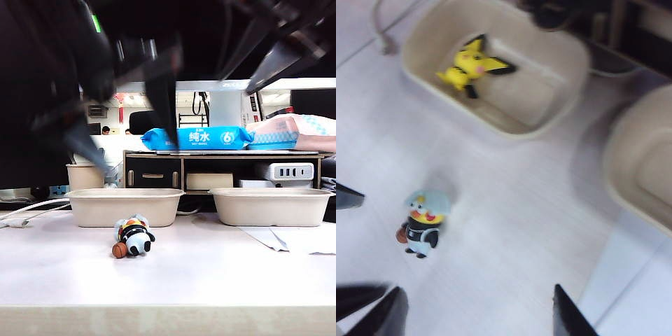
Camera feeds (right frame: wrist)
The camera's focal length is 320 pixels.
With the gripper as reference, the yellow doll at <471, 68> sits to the left.
